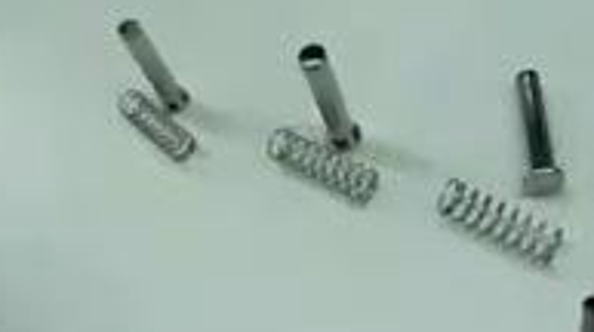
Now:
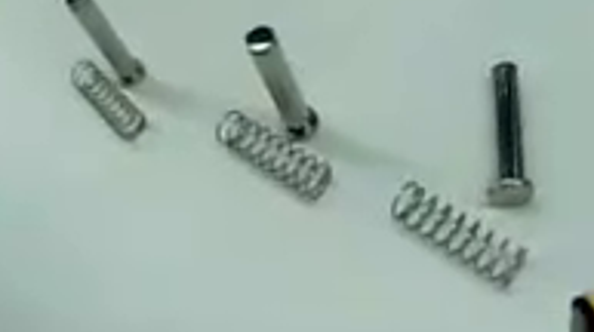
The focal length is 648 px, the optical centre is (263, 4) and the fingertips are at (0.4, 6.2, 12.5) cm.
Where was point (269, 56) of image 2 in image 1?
[320, 72]
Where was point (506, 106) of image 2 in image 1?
[532, 107]
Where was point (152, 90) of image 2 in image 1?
[197, 115]
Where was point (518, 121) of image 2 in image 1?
[544, 120]
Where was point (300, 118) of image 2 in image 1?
[344, 131]
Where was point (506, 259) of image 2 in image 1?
[546, 240]
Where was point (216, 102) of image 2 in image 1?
[263, 122]
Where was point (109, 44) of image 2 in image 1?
[157, 73]
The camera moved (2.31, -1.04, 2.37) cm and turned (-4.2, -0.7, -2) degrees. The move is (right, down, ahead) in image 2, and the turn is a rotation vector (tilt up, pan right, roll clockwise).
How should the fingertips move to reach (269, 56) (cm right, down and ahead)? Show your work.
Match in image 1: (320, 72)
Lens distortion: small
Corrected for the turn = (320, 72) rotated by (4.2, 0.7, 2) degrees = (326, 26)
Shift in x = 326 - 269 = 57 px
Pixels from centre = 326 - 263 = 63 px
Depth = (focal length * move right - pixels from centre * move ahead) / shift = (648 * 2.31 - 63 * 2.37) / 57 = (1496.88 - 149.31) / 57 = 1347.57 / 57 = 23.6 cm
Right of the camera = (x - centre x) * depth / focal length = (269 - 263) * 23.6 / 648 = 0.2 cm
Down from the camera = (y - centre y) * depth / focal length = (56 - 4) * 23.6 / 648 = 1.9 cm
From the fingertips = (right, down, depth) - fingertips = (0.2, 1.9, 23.6) - (0.4, 6.2, 12.5) = (-0.2, -4.3, 11.1) cm
Would closing now pinch that exact spot? no
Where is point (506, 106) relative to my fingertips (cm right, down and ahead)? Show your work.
Match in image 1: (532, 107)
Lens distortion: noticeable, but triangulation still works here
Corrected for the turn = (532, 107) rotated by (4.2, 0.7, 2) degrees = (536, 69)
Shift in y = 69 - 106 = -37 px
Pixels from centre = 69 - 4 = 65 px
Depth = (focal length * move down - pixels from centre * move ahead) / shift = (648 * (-1.04) - 65 * 2.37) / (-37) = (-673.92 - 154.05) / (-37) = -827.97 / (-37) = 22.4 cm
Right of the camera ~ 8.9 cm
Down from the camera ~ 3.7 cm
From the fingertips = (right, down, depth) - fingertips = (8.9, 3.7, 22.4) - (0.4, 6.2, 12.5) = (8.5, -2.5, 9.9) cm
Would closing now pinch that exact spot? no
